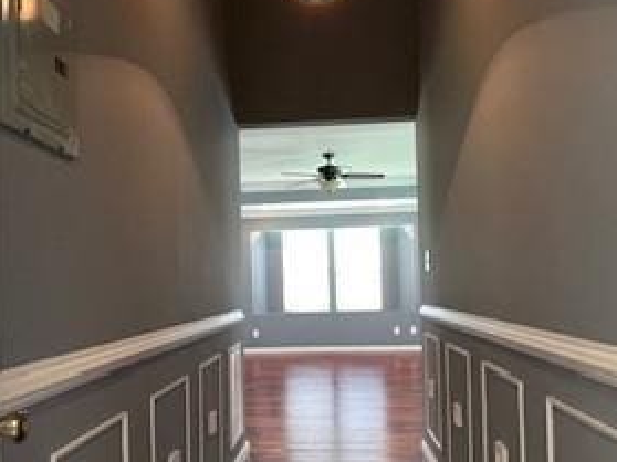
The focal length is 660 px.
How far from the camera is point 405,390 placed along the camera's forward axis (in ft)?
20.9

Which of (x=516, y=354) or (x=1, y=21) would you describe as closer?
(x=1, y=21)

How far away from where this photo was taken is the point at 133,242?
1951 millimetres

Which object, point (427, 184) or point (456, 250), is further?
point (427, 184)

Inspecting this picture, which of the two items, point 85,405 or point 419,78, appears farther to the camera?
point 419,78

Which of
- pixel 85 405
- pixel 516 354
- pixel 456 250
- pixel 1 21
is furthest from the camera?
pixel 456 250

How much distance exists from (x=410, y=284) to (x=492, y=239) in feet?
25.9

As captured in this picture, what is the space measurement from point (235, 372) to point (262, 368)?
484 cm

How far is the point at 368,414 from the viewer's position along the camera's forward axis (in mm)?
5219

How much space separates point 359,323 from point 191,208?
7569 mm

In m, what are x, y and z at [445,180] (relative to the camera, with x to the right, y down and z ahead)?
(0.63, -0.22, 3.14)

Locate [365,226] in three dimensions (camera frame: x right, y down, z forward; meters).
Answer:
(0.85, -0.03, 10.04)

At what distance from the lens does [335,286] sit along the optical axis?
10.2 m

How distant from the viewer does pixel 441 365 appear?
333 centimetres

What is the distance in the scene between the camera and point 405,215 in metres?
9.90

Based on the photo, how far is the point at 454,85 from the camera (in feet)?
9.39

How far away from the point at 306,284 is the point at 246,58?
21.5 ft

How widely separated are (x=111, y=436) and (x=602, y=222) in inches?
50.1

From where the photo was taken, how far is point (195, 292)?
2783mm

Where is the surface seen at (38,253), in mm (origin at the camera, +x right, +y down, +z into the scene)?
(-539, 47, 1297)

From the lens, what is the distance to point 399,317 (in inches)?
395

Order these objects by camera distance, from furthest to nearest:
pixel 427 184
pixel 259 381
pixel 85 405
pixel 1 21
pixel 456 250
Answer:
1. pixel 259 381
2. pixel 427 184
3. pixel 456 250
4. pixel 85 405
5. pixel 1 21

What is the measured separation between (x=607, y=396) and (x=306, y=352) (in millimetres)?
8718
